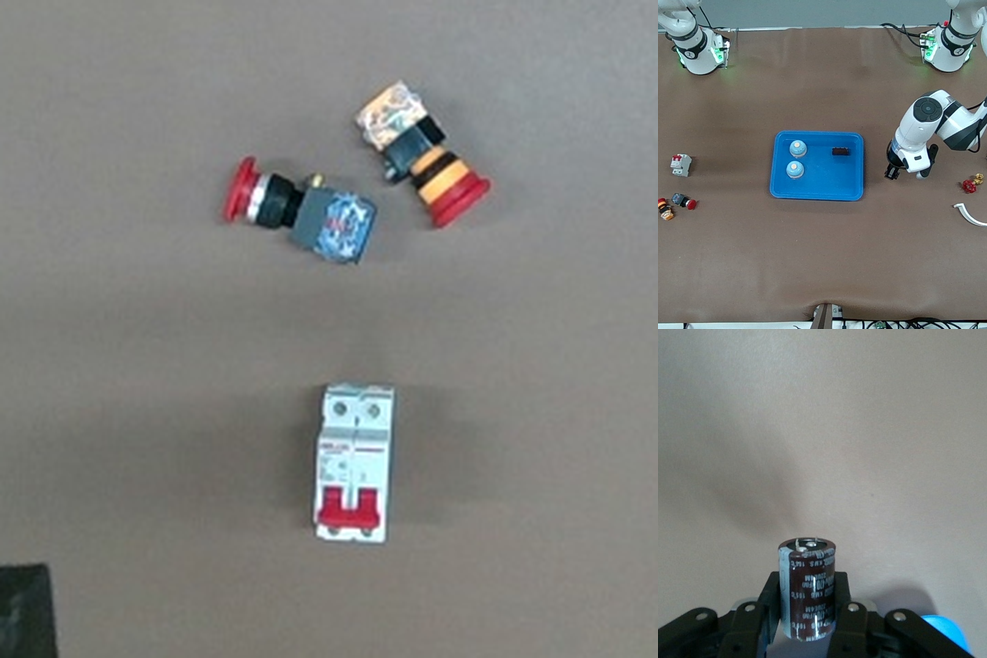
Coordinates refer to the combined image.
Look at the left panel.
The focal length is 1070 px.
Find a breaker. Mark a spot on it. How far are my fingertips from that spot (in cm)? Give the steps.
Where the fingertips would meet: at (368, 579), depth ≈ 16.4 cm
Breaker: at (356, 464), depth ≈ 53.5 cm
Forward = object depth - fingertip depth = 53.5 - 16.4 = 37.1 cm
Right of the fingertips ≈ -3.0 cm
Down from the fingertips ≈ 7.7 cm
Total distance = sqrt(forward^2 + right^2 + down^2) = sqrt(37.1^2 + (-3.0)^2 + 7.7^2) = 38.0 cm
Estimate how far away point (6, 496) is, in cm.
59.8
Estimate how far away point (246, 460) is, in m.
0.598
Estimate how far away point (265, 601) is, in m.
0.602
